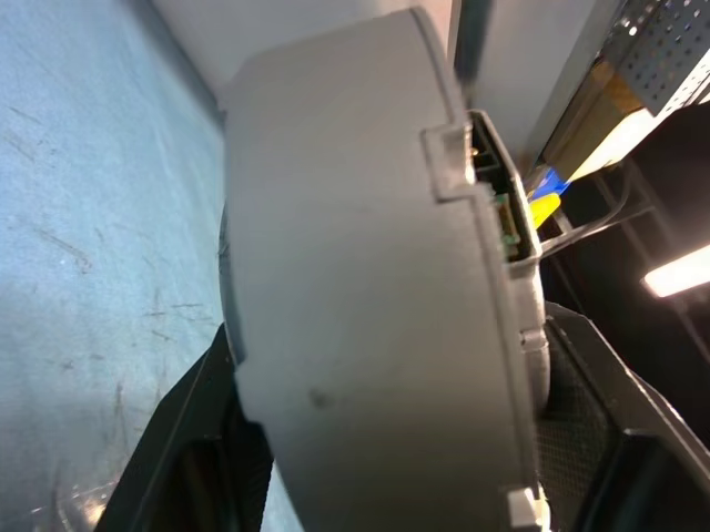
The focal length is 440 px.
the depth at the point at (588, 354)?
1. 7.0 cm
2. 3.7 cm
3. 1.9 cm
1.
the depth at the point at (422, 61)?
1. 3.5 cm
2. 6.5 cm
2.
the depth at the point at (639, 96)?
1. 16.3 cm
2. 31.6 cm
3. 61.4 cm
3.
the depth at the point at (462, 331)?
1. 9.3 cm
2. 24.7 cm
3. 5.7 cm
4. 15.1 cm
3.
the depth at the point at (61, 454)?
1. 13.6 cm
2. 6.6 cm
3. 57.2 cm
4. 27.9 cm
1.
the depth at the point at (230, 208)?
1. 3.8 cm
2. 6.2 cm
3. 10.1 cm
2.
